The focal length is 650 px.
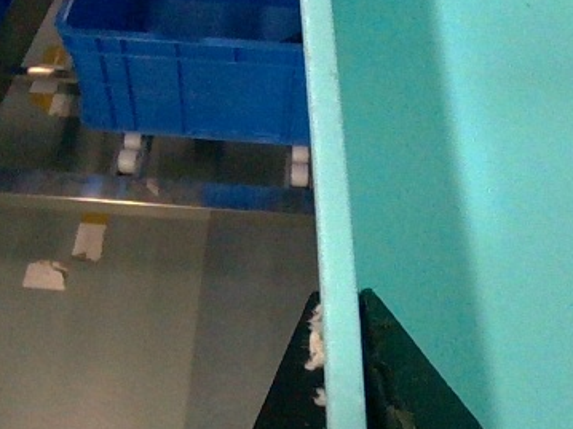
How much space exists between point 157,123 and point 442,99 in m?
0.699

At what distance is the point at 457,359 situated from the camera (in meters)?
0.166

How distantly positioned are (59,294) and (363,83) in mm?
886

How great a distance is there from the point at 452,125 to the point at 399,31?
0.033 m

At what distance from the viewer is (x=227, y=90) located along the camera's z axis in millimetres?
730

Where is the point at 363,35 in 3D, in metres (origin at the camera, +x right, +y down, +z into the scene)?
(0.023, -0.053, 0.188)

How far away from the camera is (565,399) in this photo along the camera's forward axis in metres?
0.165

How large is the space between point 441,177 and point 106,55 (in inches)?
24.98

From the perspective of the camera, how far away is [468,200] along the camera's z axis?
6.94 inches

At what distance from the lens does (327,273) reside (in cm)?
8.8

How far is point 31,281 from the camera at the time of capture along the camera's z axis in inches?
38.71

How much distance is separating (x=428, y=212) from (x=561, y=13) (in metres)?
0.074

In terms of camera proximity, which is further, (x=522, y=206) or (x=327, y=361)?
(x=522, y=206)

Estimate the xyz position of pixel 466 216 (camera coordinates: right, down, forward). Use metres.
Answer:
(0.049, 0.000, 0.175)

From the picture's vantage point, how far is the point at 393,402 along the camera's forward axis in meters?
0.075

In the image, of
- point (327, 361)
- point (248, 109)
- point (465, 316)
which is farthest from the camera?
point (248, 109)

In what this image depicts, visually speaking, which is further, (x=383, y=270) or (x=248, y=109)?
(x=248, y=109)

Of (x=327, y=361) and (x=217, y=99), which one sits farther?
(x=217, y=99)

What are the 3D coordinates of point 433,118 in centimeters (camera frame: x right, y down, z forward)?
(4.2, -2.8, 18.2)

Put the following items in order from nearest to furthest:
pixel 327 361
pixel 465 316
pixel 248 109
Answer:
pixel 327 361
pixel 465 316
pixel 248 109

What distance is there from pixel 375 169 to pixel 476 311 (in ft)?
0.151

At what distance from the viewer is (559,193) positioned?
177 mm

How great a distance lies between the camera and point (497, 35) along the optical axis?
0.187 m
